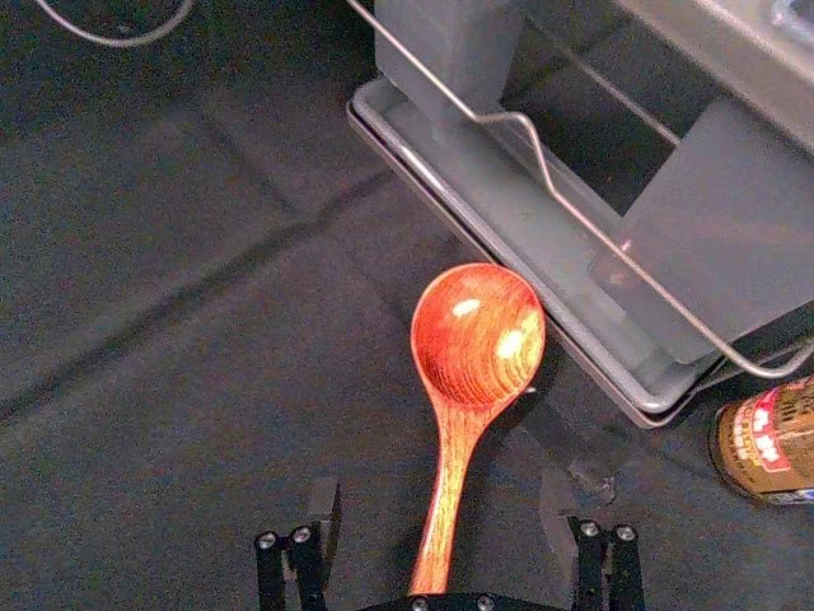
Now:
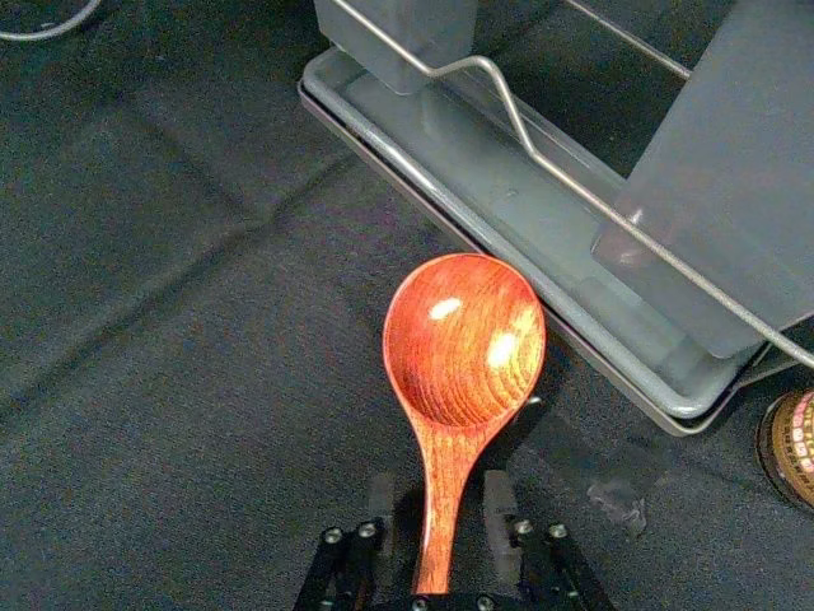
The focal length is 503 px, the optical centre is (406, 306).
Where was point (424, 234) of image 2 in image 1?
[446, 243]
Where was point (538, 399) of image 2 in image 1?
[534, 389]
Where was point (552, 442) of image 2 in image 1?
[543, 425]
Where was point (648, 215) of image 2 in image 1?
[637, 247]
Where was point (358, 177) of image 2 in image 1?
[393, 189]
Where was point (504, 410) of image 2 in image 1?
[507, 394]
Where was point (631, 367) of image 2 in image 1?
[612, 368]
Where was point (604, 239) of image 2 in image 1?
[600, 263]
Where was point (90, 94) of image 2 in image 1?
[160, 95]
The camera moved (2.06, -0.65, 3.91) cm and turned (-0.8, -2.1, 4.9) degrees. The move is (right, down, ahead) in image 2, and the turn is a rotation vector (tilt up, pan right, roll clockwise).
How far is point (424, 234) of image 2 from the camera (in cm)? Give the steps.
In image 1: (446, 243)
Lens distortion: small
Without the rotation = (446, 243) rotated by (0.8, 2.1, -4.9) degrees = (459, 232)
Shift in x = 459 − 424 = 35 px
Pixels from centre = 459 − 406 = 53 px
Depth = (focal length × move right − pixels from centre × move ahead) / shift = (503 × 2.06 − 53 × 3.91) / 35 = (1036.18 − 207.23) / 35 = 828.95 / 35 = 23.7 cm
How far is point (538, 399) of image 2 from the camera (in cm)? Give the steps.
In image 1: (534, 389)
Lens distortion: small
Without the rotation = (534, 389) rotated by (0.8, 2.1, -4.9) degrees = (560, 371)
Shift in y = 371 − 399 = -28 px
Pixels from centre = 371 − 306 = 65 px
Depth = (focal length × move down − pixels from centre × move ahead) / shift = (503 × (-0.65) − 65 × 3.91) / (-28) = (-326.95 − 254.15) / (-28) = -581.1 / (-28) = 20.8 cm
